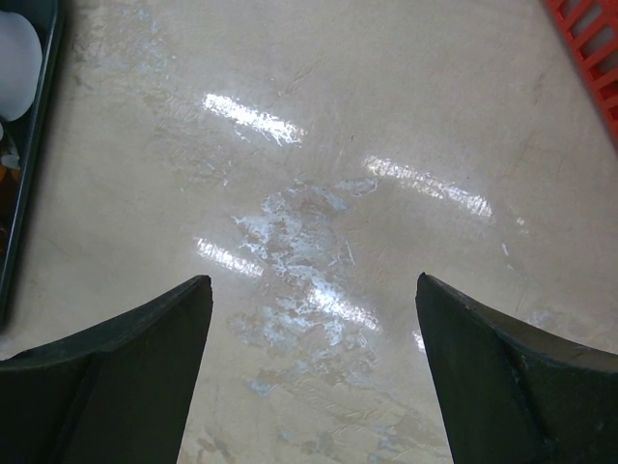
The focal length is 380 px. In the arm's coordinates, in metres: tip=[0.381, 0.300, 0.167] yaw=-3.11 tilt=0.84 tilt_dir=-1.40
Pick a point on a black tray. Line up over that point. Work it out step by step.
Black tray: pixel (45, 14)
Spot straight below the gripper: (345, 250)
Error right in the picture ≈ -0.243 m
Error up in the picture ≈ 0.192 m
Picture right, in the arm's axes = (cos(yaw), sin(yaw)) = (cos(-3.11), sin(-3.11)) = (-1.000, -0.032)
Picture up, in the arm's axes = (-sin(yaw), cos(yaw)) = (0.032, -1.000)
Move = error right × picture right + error up × picture up = -0.243 × (-1.000, -0.032) + 0.192 × (0.032, -1.000) = (0.249, -0.184) m
Target = tip + move = (0.381, 0.300) + (0.249, -0.184) = (0.630, 0.116) m
Distance to move = √(0.249² + (-0.184)²) = 0.310 m
Lined up before moving (within 0.02 m)? 0.310 ≥ 0.02, so no
